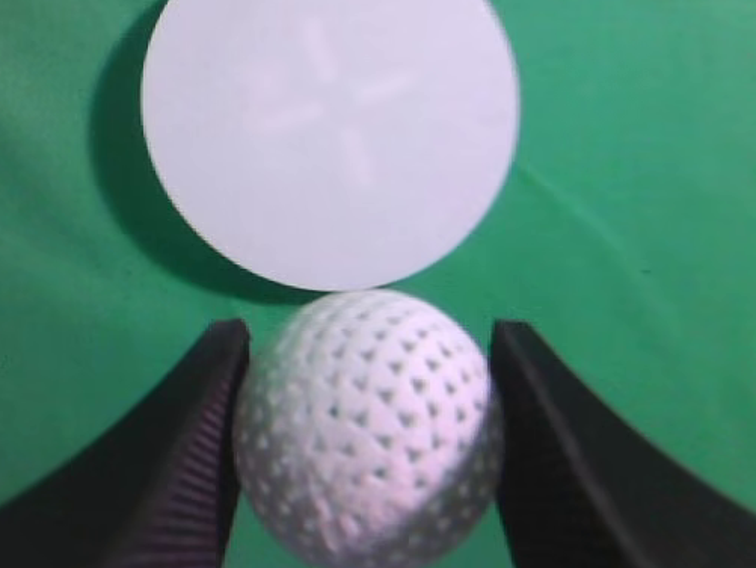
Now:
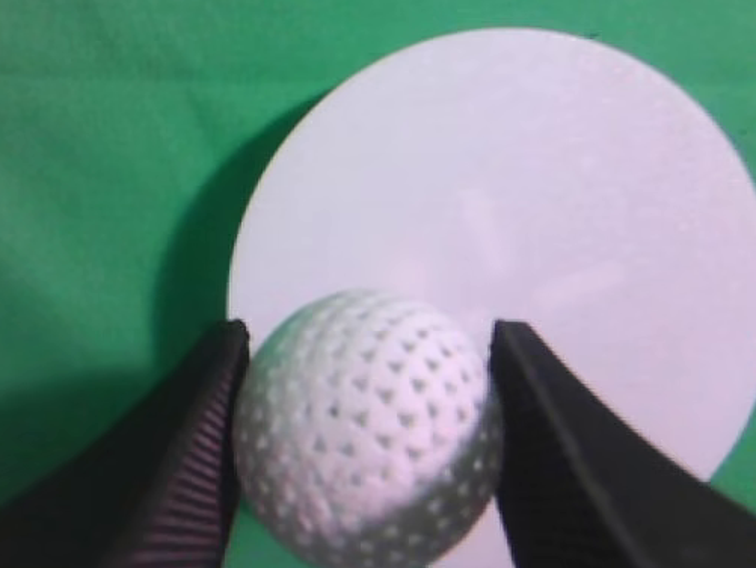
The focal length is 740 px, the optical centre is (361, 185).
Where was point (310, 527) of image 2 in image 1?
moved
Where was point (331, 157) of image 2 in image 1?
[209, 3]
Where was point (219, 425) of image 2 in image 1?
on the gripper
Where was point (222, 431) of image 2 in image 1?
on the gripper
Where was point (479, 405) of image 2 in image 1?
moved
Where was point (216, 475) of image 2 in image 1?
on the gripper
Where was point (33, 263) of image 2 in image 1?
out of view
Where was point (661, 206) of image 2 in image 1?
[442, 38]
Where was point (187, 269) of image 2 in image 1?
[108, 98]
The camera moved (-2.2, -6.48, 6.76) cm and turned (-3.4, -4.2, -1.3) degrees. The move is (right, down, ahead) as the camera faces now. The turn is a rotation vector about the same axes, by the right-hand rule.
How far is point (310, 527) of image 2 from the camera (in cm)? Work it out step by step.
Match in image 1: it moved, so can't triangulate
Depth ≈ 9.1 cm
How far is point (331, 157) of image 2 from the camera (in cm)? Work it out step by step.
Match in image 1: (209, 3)
Lens distortion: small
Corrected for the turn = (209, 3) rotated by (3.4, 4.2, 1.3) degrees = (267, -45)
Parallax in y = -45 − 157 = -202 px
Pixels from centre = -45 − 185 = -230 px
Depth = (focal length × move down − pixels from centre × move ahead) / parallax = (740 × (-6.48) − (-230) × 6.76) / (-202) = (-4795.2 − (-1554.8)) / (-202) = -3240.4 / (-202) = 16.0 cm
